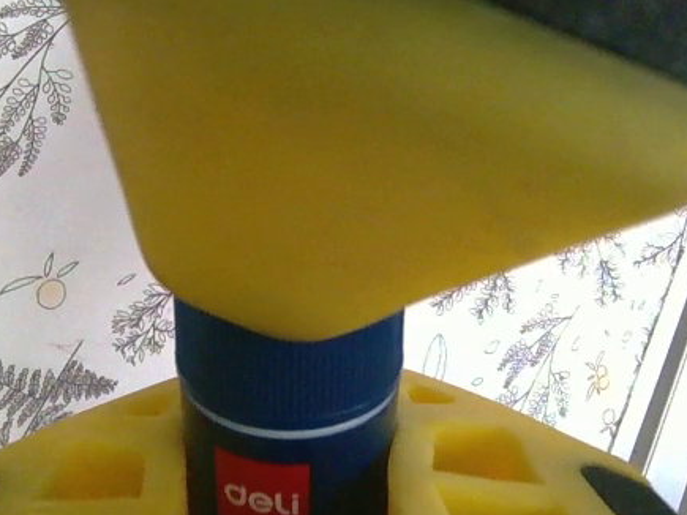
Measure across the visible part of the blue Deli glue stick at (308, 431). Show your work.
Physical span ≈ 2.3 cm
Edge pixels: (184, 427), (392, 435)
Span in the image = √((392 - 184)² + (435 - 427)²) = 208 px
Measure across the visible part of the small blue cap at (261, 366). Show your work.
Physical span ≈ 2.4 cm
Edge pixels: (177, 362), (398, 375)
Span in the image = √((398 - 177)² + (375 - 362)²) = 221 px
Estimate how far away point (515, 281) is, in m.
0.22
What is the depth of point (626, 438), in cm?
23.0
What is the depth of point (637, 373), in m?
0.23
